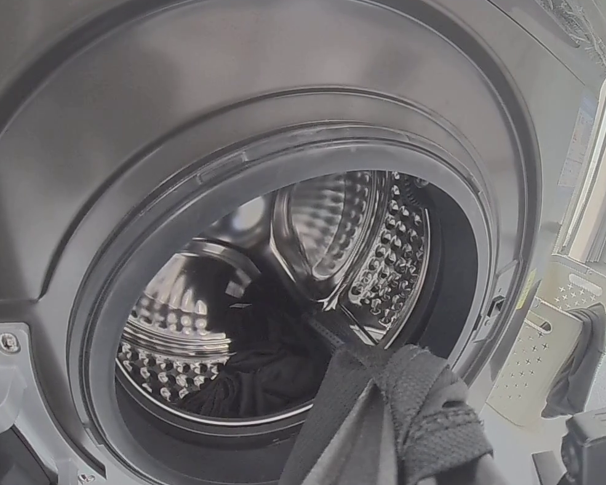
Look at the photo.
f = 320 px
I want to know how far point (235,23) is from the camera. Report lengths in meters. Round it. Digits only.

0.11

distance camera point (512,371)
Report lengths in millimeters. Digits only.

614

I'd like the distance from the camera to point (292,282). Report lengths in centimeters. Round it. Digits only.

55

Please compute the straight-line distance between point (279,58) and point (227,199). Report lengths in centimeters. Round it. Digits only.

6

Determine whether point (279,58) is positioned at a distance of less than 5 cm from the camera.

no

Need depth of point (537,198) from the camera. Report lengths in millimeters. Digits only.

243

